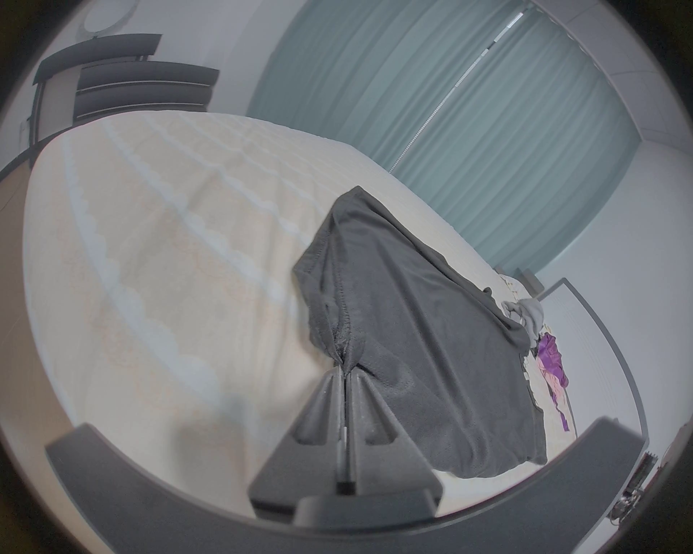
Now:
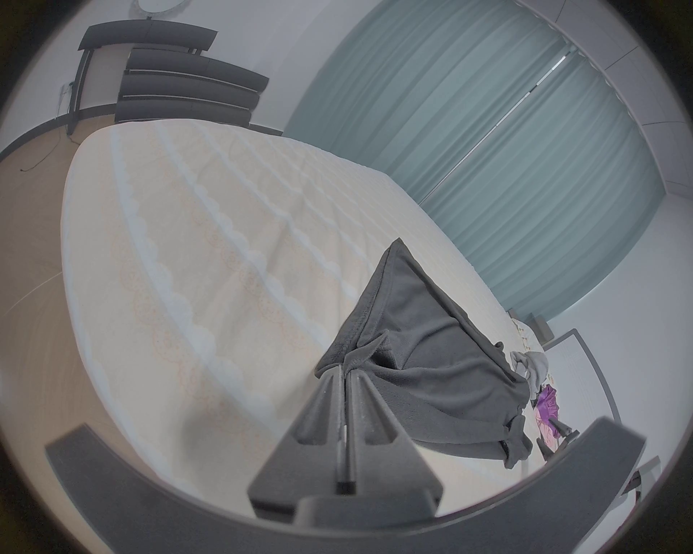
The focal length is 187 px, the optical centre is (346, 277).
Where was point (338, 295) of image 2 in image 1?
[271, 229]
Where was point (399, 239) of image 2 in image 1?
[357, 186]
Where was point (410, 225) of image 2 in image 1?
[373, 182]
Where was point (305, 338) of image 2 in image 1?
[222, 267]
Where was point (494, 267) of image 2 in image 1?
[474, 225]
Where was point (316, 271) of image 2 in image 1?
[246, 208]
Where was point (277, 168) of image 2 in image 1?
[217, 135]
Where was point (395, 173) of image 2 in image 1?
[361, 144]
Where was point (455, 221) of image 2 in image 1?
[427, 184]
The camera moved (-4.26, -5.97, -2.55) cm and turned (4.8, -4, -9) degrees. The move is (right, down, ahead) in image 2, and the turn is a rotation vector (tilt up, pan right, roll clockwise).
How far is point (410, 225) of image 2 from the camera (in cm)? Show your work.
In image 1: (373, 182)
Lens distortion: too large to triangulate
Depth ≈ 60.4 cm
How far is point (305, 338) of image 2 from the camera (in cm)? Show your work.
In image 1: (222, 267)
Lens distortion: too large to triangulate
Depth ≈ 14.7 cm
